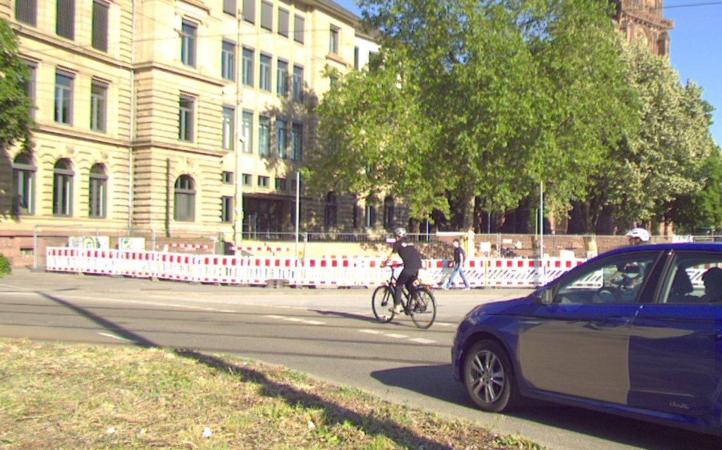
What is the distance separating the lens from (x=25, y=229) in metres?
36.9

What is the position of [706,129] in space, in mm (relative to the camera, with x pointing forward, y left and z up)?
(48130, -24852, 6740)

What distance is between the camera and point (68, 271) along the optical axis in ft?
103

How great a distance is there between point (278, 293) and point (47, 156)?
20.6 m

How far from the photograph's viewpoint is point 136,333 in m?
12.3

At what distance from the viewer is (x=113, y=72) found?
140ft

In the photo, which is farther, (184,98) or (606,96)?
(184,98)

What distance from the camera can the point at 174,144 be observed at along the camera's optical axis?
43874 millimetres

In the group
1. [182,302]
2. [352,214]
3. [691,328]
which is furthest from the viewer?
[352,214]

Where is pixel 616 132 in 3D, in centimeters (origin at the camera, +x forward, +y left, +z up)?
(3867, -1456, 517)

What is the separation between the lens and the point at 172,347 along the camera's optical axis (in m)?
10.7

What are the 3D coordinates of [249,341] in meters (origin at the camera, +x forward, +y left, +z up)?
(11.23, 1.69, -1.74)

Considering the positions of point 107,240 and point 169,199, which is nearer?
point 107,240

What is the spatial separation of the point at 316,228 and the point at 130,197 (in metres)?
15.5

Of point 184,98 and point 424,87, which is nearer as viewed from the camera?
point 424,87

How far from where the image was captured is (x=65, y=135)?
38.9 metres

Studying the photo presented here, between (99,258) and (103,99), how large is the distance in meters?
15.0

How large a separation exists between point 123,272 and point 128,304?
1140cm

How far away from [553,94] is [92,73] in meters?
25.6

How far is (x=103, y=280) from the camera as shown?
30.1m

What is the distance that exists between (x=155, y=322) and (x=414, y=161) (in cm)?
2418

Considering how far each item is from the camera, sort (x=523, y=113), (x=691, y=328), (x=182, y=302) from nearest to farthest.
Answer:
(x=691, y=328) < (x=182, y=302) < (x=523, y=113)

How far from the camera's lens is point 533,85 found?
3420cm
